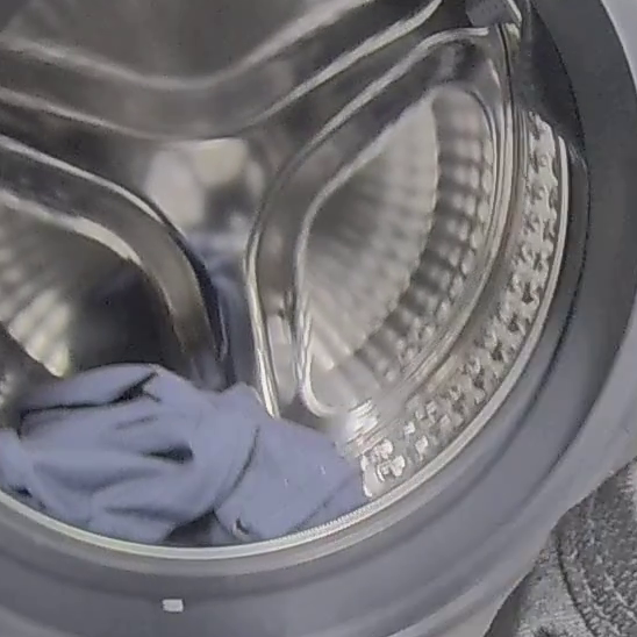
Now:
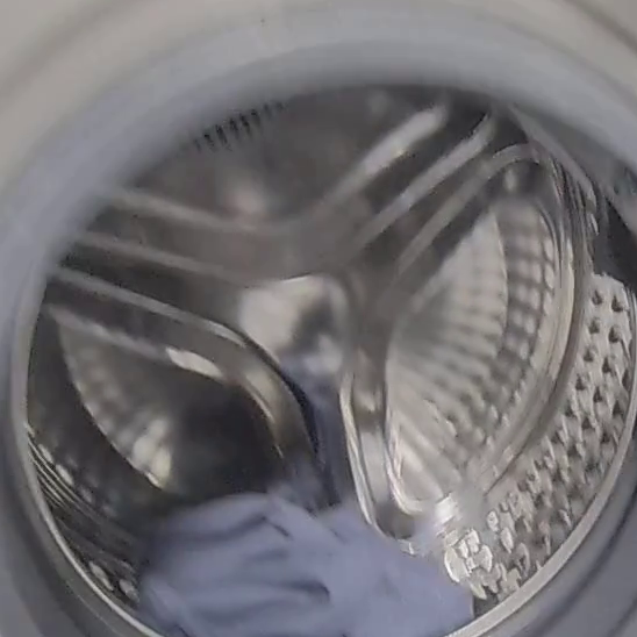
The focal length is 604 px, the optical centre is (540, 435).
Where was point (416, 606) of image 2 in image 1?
[300, 486]
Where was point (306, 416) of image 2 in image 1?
[207, 298]
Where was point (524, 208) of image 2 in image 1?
[461, 96]
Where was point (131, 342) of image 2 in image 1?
[25, 204]
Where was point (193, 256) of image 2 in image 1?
[102, 113]
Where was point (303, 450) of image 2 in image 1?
[207, 344]
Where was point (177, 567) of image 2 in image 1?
[38, 434]
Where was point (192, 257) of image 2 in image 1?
[100, 115]
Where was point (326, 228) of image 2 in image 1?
[244, 92]
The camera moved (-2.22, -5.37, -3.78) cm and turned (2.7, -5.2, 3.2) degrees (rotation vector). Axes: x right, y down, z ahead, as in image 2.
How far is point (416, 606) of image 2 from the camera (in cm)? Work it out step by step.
Match in image 1: (300, 486)
Lens distortion: too large to triangulate
Depth by eye: about 35.2 cm
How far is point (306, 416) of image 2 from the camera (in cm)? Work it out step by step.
Match in image 1: (207, 298)
Lens distortion: too large to triangulate
Depth by eye: about 45.5 cm
